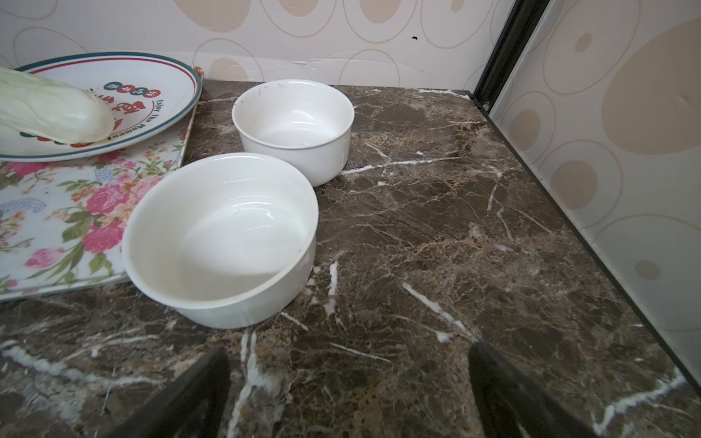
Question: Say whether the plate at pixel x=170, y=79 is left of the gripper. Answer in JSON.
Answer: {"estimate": true}

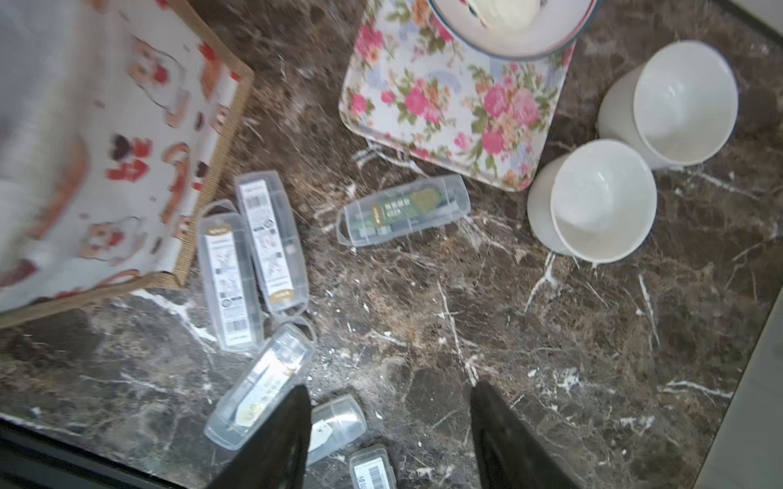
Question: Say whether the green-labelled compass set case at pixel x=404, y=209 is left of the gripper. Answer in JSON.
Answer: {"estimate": false}

